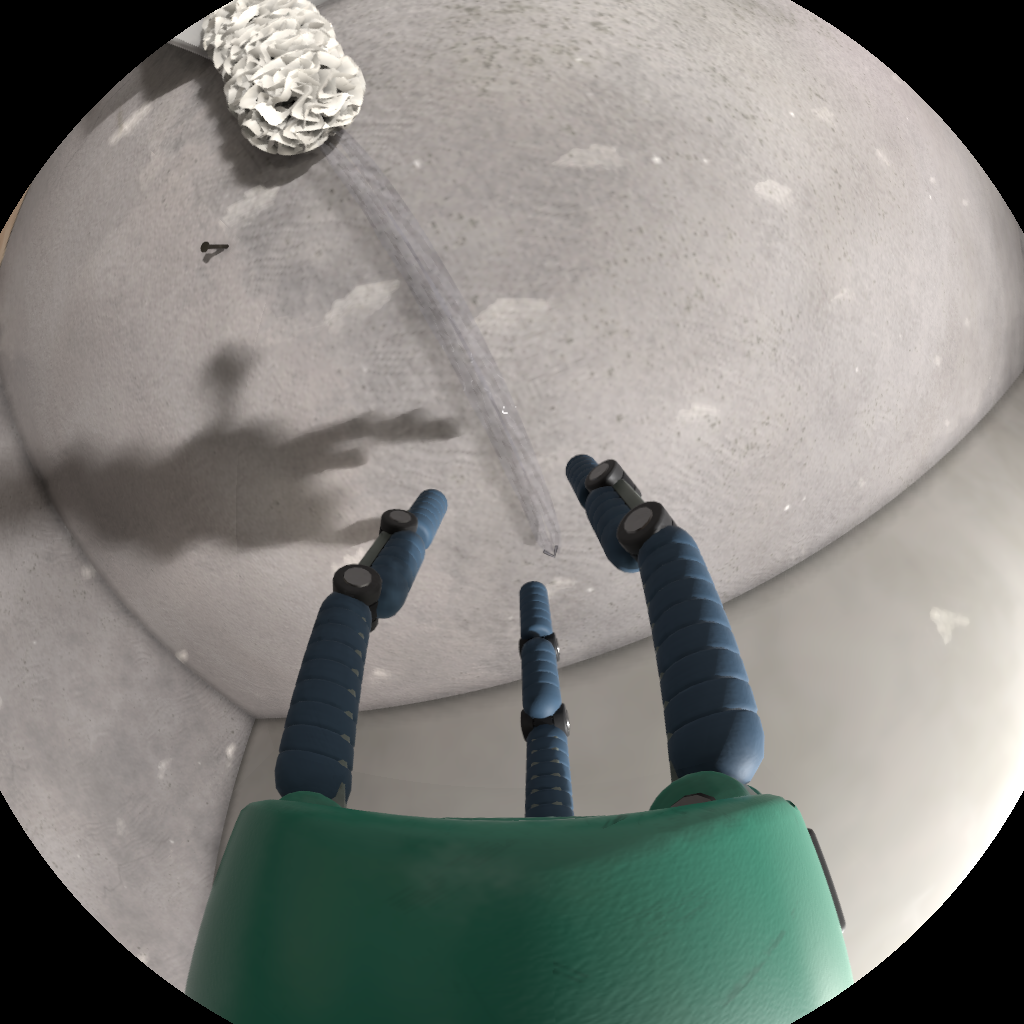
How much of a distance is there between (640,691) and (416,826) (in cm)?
43.5

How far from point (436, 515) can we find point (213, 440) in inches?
11.14

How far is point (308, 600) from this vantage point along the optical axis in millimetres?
362

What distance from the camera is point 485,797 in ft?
1.085

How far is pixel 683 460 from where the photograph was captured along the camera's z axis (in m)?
0.292

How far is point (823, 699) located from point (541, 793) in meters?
0.386

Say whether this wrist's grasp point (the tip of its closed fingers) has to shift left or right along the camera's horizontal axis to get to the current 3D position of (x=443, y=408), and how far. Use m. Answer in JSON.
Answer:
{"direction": "left", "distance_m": 0.054}

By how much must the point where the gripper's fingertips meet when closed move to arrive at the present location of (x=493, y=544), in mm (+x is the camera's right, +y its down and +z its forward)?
(-19, 19, 163)

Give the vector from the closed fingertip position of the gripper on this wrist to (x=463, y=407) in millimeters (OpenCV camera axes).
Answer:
(-39, -91, 92)

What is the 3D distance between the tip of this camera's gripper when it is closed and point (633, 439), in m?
0.167

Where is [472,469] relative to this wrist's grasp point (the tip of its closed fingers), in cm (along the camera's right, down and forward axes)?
(-3.4, -4.6, 12.0)

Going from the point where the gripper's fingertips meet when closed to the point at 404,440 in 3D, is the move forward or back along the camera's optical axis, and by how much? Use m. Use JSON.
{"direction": "forward", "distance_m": 0.103}

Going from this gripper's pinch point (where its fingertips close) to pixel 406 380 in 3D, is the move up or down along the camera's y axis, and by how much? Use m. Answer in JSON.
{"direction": "up", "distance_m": 0.110}

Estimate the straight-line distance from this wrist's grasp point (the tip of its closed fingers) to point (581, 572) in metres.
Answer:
0.208

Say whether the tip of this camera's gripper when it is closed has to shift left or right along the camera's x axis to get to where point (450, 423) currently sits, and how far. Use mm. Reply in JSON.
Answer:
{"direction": "left", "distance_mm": 50}

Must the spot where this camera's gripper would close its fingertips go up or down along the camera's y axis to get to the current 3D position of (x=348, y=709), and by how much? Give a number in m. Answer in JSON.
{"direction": "down", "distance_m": 0.031}

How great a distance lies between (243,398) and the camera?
23.3 cm

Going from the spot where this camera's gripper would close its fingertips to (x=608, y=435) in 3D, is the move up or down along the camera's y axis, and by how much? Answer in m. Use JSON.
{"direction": "up", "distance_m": 0.074}

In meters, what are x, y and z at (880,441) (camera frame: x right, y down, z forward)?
(0.505, -0.097, 0.283)

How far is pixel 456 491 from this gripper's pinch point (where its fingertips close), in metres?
0.142
